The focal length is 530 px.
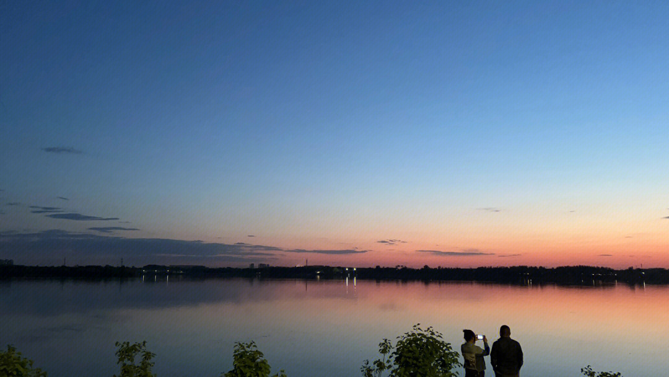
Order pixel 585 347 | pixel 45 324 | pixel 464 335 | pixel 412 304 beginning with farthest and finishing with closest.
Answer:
pixel 412 304
pixel 45 324
pixel 585 347
pixel 464 335

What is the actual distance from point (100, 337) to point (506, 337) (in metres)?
38.4

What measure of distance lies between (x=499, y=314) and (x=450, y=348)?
56971 mm

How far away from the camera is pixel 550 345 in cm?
3938

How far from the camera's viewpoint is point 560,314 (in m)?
62.5

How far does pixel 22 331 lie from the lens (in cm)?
4447

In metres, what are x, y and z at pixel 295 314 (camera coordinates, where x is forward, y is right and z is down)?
(60.31, -4.41, 14.37)

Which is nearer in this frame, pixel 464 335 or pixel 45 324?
pixel 464 335

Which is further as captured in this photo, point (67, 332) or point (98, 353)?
point (67, 332)

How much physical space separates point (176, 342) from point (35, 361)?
9226 mm

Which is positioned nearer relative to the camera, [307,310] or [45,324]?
[45,324]

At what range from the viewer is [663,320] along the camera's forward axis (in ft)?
188

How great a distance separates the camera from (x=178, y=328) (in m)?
46.2

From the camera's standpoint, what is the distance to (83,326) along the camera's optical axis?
156ft

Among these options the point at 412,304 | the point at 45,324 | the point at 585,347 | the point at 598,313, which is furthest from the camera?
the point at 412,304

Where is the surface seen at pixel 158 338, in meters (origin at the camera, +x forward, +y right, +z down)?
(40.25, -13.41, 11.38)

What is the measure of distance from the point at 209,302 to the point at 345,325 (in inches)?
1327

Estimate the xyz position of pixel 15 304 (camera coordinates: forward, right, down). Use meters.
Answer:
(69.94, -42.21, 15.27)

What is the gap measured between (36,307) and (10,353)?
6721 cm

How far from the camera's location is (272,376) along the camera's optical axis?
7730 mm

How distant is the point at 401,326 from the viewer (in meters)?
50.5

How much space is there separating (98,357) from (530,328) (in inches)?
1444

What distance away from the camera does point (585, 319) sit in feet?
188
